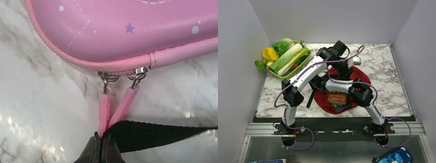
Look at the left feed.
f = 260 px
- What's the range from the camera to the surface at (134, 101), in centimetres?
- 15.1 centimetres
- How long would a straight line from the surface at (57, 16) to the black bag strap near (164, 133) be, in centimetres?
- 8.8 centimetres
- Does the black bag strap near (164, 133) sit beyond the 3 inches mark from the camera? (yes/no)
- Yes
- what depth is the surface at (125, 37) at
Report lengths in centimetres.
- 11.0 centimetres
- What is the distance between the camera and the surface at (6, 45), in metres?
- 0.155 metres
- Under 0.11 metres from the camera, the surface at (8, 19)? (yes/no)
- No
